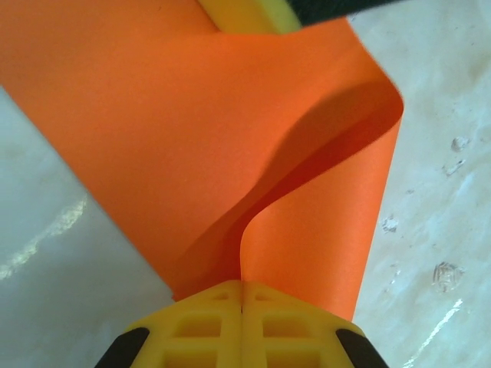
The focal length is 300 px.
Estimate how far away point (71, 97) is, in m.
0.078
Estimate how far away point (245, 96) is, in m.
0.090
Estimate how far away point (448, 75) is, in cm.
11.8
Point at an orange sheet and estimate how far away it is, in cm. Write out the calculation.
Location: (205, 136)
Endpoints: (44, 133), (387, 172)
Apparent size = sqrt((387 - 44)**2 + (172 - 133)**2) = 345 px
Physical size ~ 10.8 cm
Depth = focal length * physical size / apparent size = 300 * 10.8 / 345 = 9.4 cm
